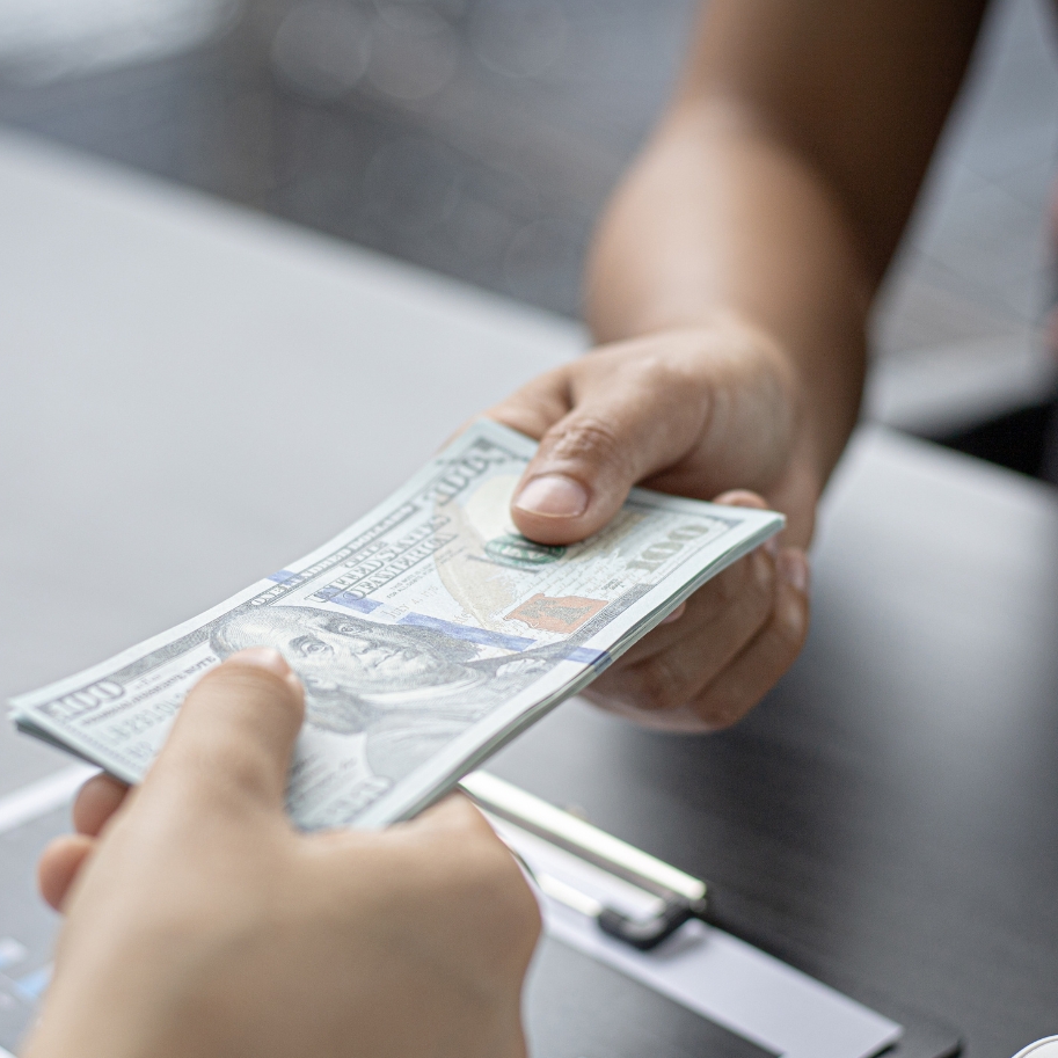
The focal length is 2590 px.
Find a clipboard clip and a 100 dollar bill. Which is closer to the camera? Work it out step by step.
Clipboard clip: pixel (589, 865), depth ≈ 59.9 cm
100 dollar bill: pixel (413, 635), depth ≈ 54.4 cm
Comparison: 54.4 < 59.9
Closer: 100 dollar bill
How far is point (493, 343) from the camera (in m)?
0.891
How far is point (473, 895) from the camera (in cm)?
43.3
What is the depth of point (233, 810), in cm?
43.0
